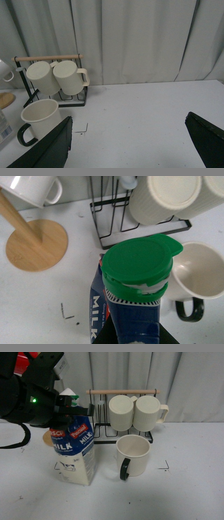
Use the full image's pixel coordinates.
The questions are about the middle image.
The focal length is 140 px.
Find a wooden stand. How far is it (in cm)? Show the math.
Pixel: (37, 247)
Edges: (10, 261), (33, 220)
Apparent size = sqrt((33 - 10)^2 + (261 - 220)^2) = 47 px
Real size: about 10.2 cm
Depth = focal length * real size / apparent size = 140 * 10.2 / 47 = 30.4 cm
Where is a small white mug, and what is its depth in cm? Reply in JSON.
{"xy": [32, 188], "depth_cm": 18.9}
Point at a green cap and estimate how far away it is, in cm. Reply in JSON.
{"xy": [138, 260], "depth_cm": 6.3}
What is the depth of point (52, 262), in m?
0.280
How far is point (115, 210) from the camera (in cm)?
35.1
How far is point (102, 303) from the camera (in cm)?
12.4
